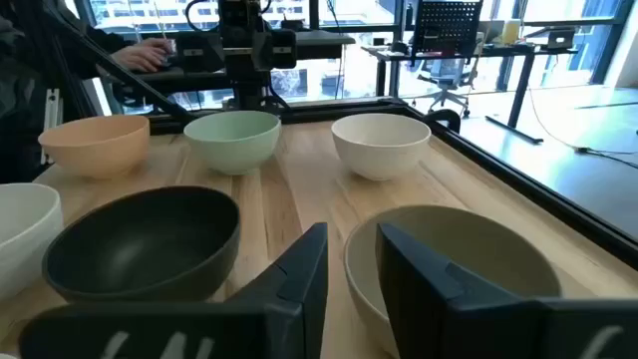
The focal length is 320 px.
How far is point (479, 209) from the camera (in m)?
0.431
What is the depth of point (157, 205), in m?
0.345
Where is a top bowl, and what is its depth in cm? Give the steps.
Position in the image: (240, 151)
Endpoints: (189, 142), (276, 142)
Size in the image = 276 - 189 = 87 px
Actual size ~ 12.8 cm
Distance = focal length * actual size / size in the image = 320 * 12.8 / 87 = 47.1 cm
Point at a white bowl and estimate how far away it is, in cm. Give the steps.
Position in the image: (380, 148)
Endpoints: (336, 147), (426, 147)
Size in the image = 426 - 336 = 90 px
Actual size ~ 12.8 cm
Distance = focal length * actual size / size in the image = 320 * 12.8 / 90 = 45.5 cm
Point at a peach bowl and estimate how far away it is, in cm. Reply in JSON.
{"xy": [96, 146], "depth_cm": 45.8}
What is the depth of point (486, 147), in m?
2.839
